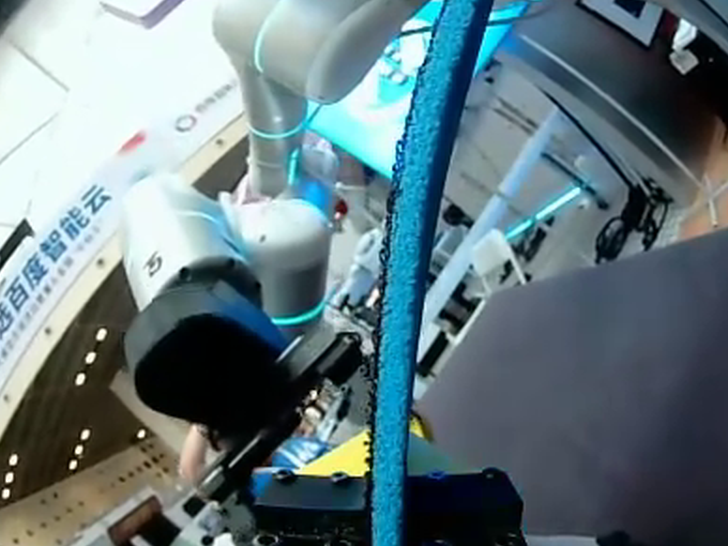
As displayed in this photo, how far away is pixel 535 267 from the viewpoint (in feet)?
11.39

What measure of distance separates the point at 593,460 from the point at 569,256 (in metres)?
2.94

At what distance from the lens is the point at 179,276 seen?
24.6cm

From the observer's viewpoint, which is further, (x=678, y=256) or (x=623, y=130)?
(x=623, y=130)

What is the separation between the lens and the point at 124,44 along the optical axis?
4.02 meters

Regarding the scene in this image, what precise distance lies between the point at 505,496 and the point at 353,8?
0.40 m

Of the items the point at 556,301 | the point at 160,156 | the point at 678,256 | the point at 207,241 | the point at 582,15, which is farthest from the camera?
the point at 160,156

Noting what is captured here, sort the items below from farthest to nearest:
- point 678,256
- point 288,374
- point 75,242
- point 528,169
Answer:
point 75,242
point 528,169
point 678,256
point 288,374

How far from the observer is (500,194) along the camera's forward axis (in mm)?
2336

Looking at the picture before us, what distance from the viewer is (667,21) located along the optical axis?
3.594 ft

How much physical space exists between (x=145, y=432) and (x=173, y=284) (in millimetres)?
8026

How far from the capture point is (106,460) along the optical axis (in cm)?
608.5

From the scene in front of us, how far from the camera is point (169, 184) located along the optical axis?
1.097 feet

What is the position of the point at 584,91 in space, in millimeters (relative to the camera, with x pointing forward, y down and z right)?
(1423, -814, 957)

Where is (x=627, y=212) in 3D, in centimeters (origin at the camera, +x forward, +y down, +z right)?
(205.0, -38.4, 162.3)

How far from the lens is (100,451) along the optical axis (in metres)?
6.06

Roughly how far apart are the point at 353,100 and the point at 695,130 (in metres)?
1.66

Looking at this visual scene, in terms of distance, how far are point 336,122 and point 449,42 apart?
61.13 inches

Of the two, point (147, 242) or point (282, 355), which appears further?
point (147, 242)

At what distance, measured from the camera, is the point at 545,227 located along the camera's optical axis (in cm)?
380.2

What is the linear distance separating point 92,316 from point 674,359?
707.5cm

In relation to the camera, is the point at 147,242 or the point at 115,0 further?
the point at 115,0

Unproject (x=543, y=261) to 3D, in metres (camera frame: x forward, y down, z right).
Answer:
(3.374, -0.109, 1.634)
